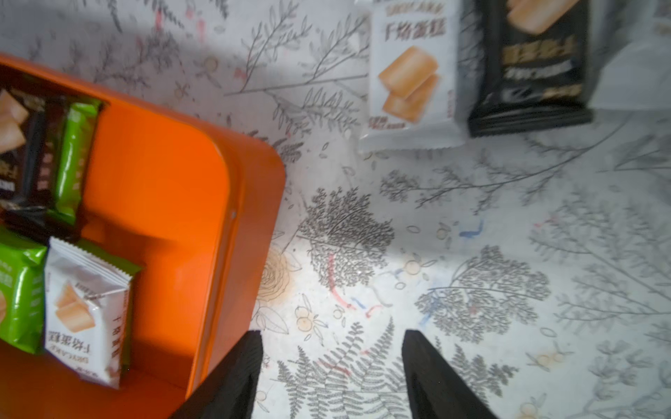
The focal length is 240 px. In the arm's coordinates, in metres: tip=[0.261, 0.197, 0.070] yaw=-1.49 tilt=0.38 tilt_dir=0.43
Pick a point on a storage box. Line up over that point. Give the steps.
Storage box: at (185, 182)
Going straight down, the gripper lands at: (345, 282)
Error right in the image ≈ -0.106 m
Error up in the image ≈ 0.061 m
Image right, in the arm's axes = (cos(yaw), sin(yaw)) = (cos(-1.49), sin(-1.49)) = (0.081, -0.997)
Image up, in the arm's axes = (-sin(yaw), cos(yaw)) = (0.997, 0.081)
Move = error right × image right + error up × image up = -0.106 × (0.081, -0.997) + 0.061 × (0.997, 0.081) = (0.052, 0.111) m
New position = tip + move = (0.261, 0.197) + (0.052, 0.111) = (0.313, 0.308) m
Distance to move = √(0.052² + 0.111²) = 0.123 m
Lined up to begin with (within 0.02 m)? 0.123 ≥ 0.02, so no
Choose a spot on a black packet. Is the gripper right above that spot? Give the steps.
Black packet: at (534, 82)
Going straight down, the gripper lands at: (345, 282)
Error right in the image ≈ 0.089 m
Error up in the image ≈ 0.104 m
Image right, in the arm's axes = (cos(yaw), sin(yaw)) = (cos(-1.49), sin(-1.49)) = (0.081, -0.997)
Image up, in the arm's axes = (-sin(yaw), cos(yaw)) = (0.997, 0.081)
Move = error right × image right + error up × image up = 0.089 × (0.081, -0.997) + 0.104 × (0.997, 0.081) = (0.111, -0.080) m
New position = tip + move = (0.261, 0.197) + (0.111, -0.080) = (0.372, 0.117) m
Distance to move = √(0.111² + (-0.080)²) = 0.137 m
Lined up (within 0.02 m)? 0.137 ≥ 0.02, so no
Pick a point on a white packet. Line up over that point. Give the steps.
White packet: at (87, 285)
Going straight down, the gripper lands at: (345, 282)
Error right in the image ≈ -0.151 m
Error up in the image ≈ 0.003 m
Image right, in the arm's axes = (cos(yaw), sin(yaw)) = (cos(-1.49), sin(-1.49)) = (0.081, -0.997)
Image up, in the arm's axes = (-sin(yaw), cos(yaw)) = (0.997, 0.081)
Move = error right × image right + error up × image up = -0.151 × (0.081, -0.997) + 0.003 × (0.997, 0.081) = (-0.009, 0.151) m
New position = tip + move = (0.261, 0.197) + (-0.009, 0.151) = (0.252, 0.348) m
Distance to move = √((-0.009)² + 0.151²) = 0.151 m
Lined up to begin with (within 0.02 m)? 0.151 ≥ 0.02, so no
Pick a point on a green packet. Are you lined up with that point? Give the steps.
Green packet: at (82, 114)
Going straight down, the gripper lands at: (345, 282)
Error right in the image ≈ -0.164 m
Error up in the image ≈ 0.100 m
Image right, in the arm's axes = (cos(yaw), sin(yaw)) = (cos(-1.49), sin(-1.49)) = (0.081, -0.997)
Image up, in the arm's axes = (-sin(yaw), cos(yaw)) = (0.997, 0.081)
Move = error right × image right + error up × image up = -0.164 × (0.081, -0.997) + 0.100 × (0.997, 0.081) = (0.086, 0.172) m
New position = tip + move = (0.261, 0.197) + (0.086, 0.172) = (0.347, 0.369) m
Distance to move = √(0.086² + 0.172²) = 0.192 m
Lined up (within 0.02 m)? 0.192 ≥ 0.02, so no
